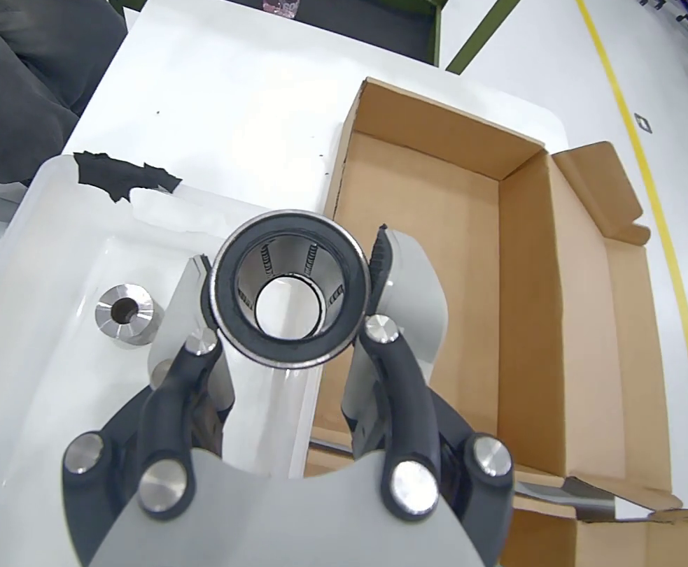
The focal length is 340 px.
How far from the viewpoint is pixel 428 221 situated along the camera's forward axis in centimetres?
37.2

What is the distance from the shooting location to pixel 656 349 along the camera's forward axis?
443 millimetres

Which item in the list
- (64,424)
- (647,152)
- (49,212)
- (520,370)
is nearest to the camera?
(49,212)

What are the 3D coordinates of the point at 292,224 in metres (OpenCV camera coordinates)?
(-0.017, -0.019, 0.108)

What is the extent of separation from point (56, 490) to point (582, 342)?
1.472ft

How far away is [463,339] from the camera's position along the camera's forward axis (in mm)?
346

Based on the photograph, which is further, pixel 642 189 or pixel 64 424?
pixel 642 189

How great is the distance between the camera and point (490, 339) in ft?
1.168

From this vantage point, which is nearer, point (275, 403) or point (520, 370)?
point (275, 403)

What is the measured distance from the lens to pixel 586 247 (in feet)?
1.320

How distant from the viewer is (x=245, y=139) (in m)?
0.336

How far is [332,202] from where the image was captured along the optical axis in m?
0.286

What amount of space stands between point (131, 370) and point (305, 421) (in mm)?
156

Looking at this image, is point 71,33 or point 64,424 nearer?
point 64,424

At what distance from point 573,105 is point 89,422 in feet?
7.253

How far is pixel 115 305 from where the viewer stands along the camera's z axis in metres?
0.215

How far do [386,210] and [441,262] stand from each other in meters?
0.080

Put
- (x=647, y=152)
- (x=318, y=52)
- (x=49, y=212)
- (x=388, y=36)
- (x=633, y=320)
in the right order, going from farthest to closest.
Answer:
(x=647, y=152), (x=388, y=36), (x=633, y=320), (x=318, y=52), (x=49, y=212)

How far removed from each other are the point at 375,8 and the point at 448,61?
896 millimetres

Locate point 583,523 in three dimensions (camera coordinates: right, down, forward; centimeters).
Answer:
(17.8, 17.9, 26.3)

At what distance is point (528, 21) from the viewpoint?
5.899ft

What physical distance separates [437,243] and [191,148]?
10.86 inches

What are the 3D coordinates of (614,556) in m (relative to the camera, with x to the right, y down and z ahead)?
(0.231, 0.232, 0.295)
